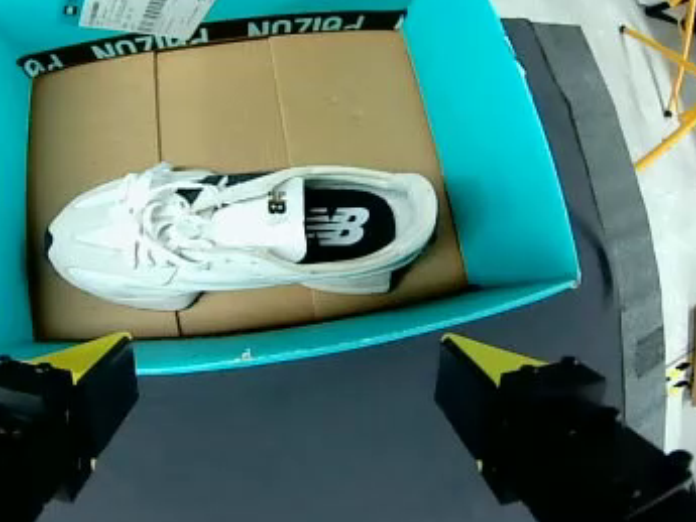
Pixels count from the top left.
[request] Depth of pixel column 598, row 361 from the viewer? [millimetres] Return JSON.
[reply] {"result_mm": 410}
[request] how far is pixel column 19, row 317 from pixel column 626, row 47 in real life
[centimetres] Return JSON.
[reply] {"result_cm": 227.6}
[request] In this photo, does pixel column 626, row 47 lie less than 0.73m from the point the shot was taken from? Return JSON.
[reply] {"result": false}
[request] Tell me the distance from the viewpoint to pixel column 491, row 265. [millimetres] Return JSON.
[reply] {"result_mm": 332}
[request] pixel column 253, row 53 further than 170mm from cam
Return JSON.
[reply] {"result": true}
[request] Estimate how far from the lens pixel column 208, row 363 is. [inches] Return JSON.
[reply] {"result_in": 7.4}
